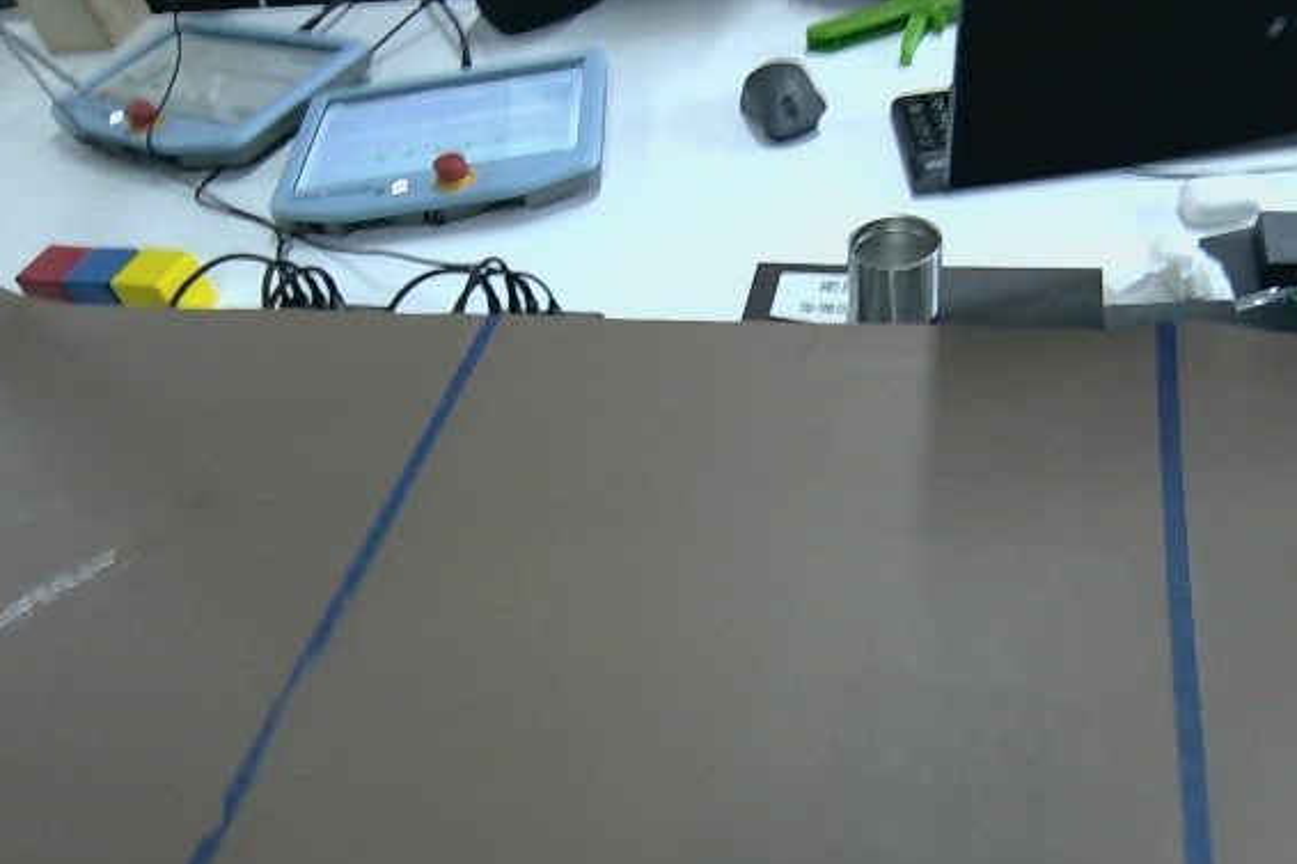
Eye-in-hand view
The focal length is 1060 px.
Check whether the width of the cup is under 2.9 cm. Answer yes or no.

no

